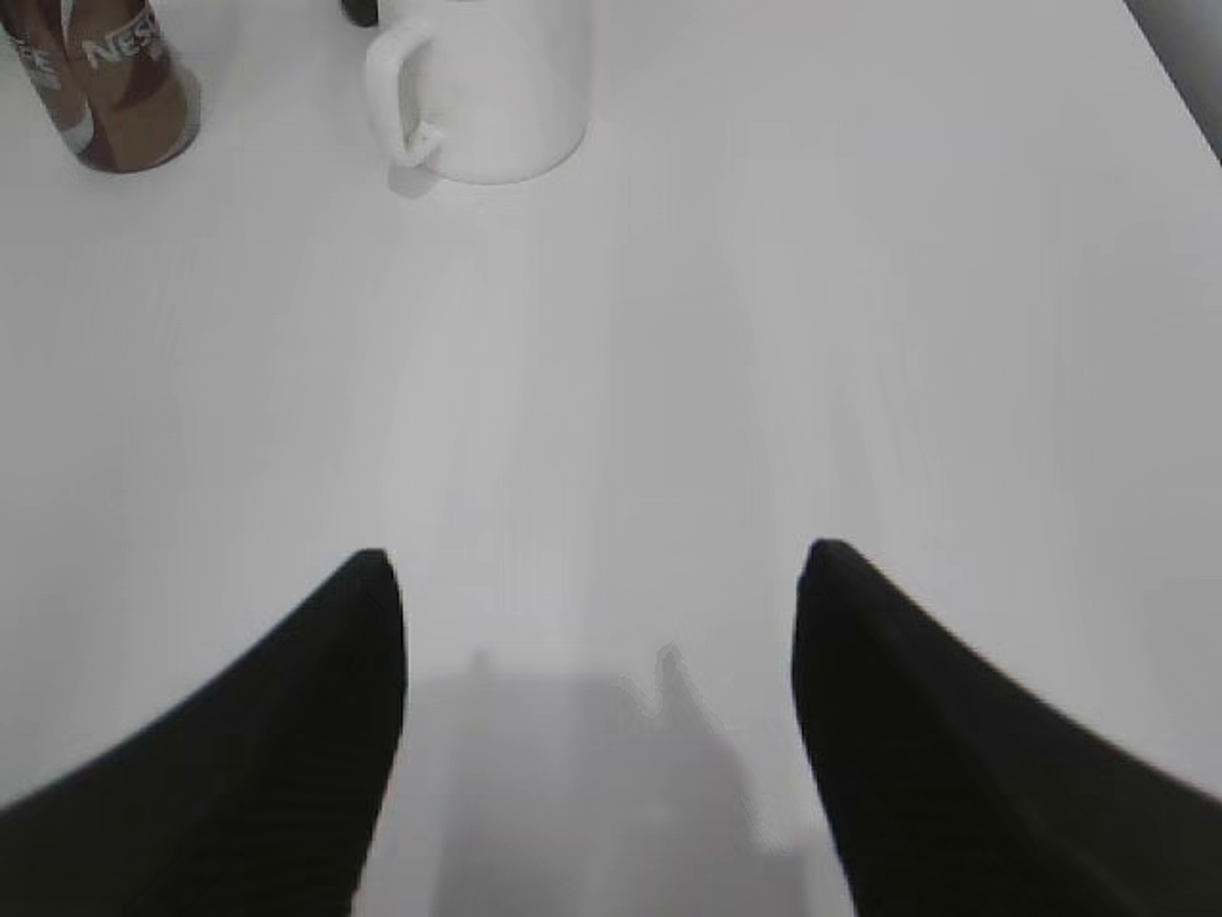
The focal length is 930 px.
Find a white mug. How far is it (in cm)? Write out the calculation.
Location: (487, 86)
Endpoints: (367, 92), (589, 92)
Span in the image = 589 - 367 = 222 px
True span ≈ 9.2 cm
Depth = focal length · true span / span in the image = 930 · 9.2 / 222 = 38.5 cm
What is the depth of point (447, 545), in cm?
30.2
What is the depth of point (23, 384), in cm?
33.4
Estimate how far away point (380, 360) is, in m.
0.345
